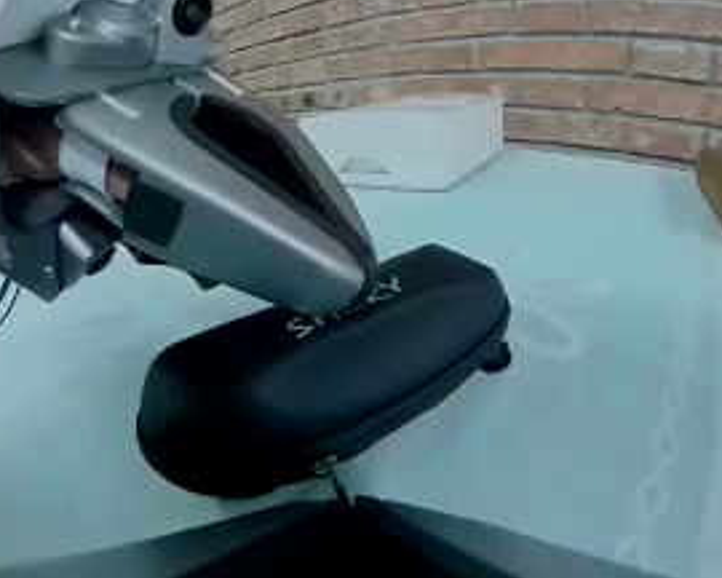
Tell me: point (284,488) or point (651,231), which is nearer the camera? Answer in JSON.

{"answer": "point (284,488)"}

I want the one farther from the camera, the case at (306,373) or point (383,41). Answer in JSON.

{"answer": "point (383,41)"}

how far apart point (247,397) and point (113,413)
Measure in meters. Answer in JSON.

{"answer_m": 0.119}

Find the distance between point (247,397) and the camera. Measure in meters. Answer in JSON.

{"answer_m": 0.120}

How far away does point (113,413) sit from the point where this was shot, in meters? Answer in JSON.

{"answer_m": 0.186}

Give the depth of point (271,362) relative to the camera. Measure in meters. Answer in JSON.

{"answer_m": 0.126}

